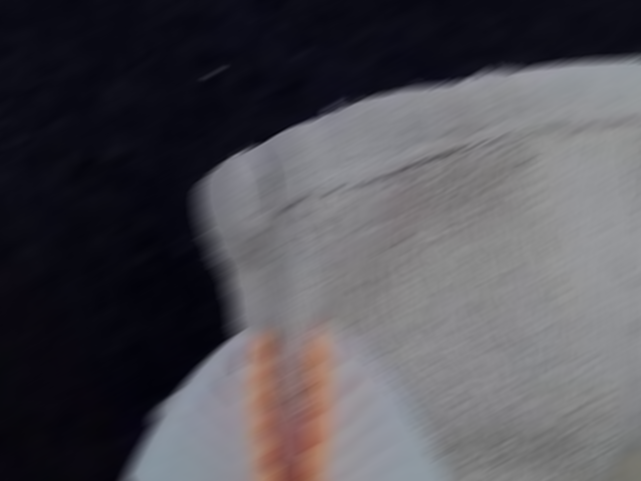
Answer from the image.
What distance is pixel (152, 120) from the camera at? 21.6 cm.
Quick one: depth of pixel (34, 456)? 19.0 cm.
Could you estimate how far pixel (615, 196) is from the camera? 17.4 cm.
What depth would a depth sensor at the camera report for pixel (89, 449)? 19.3 cm.
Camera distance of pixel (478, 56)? 23.9 cm.
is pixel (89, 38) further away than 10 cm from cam Yes.
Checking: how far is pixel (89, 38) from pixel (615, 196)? 14.0 cm.
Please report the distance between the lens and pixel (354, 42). 23.2 cm.
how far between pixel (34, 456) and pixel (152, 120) 9.1 cm.
